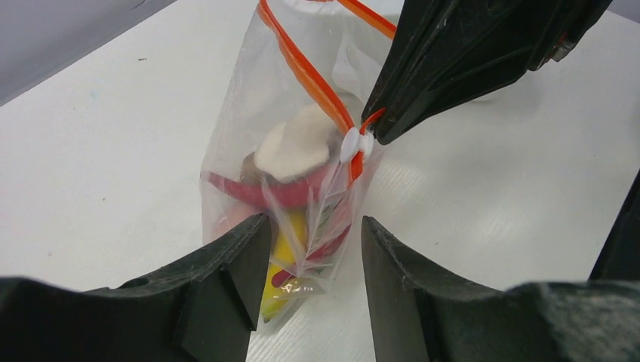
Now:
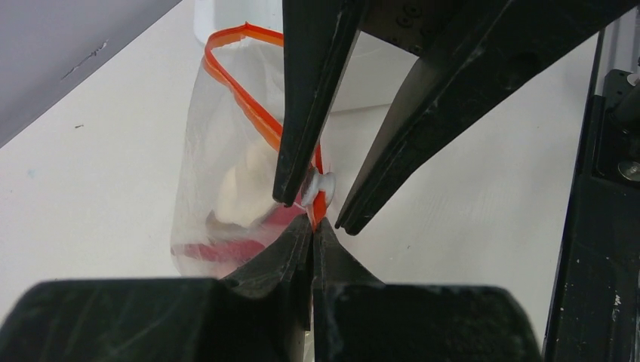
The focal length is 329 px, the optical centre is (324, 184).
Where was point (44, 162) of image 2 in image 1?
[106, 88]
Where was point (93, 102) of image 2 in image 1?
[158, 39]
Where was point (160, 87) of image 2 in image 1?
[223, 36]
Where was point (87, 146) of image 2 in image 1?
[146, 80]
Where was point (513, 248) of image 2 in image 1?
[540, 268]
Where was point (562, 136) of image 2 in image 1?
[618, 170]
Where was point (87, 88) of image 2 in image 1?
[154, 23]
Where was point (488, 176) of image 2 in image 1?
[531, 193]
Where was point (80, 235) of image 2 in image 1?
[129, 164]
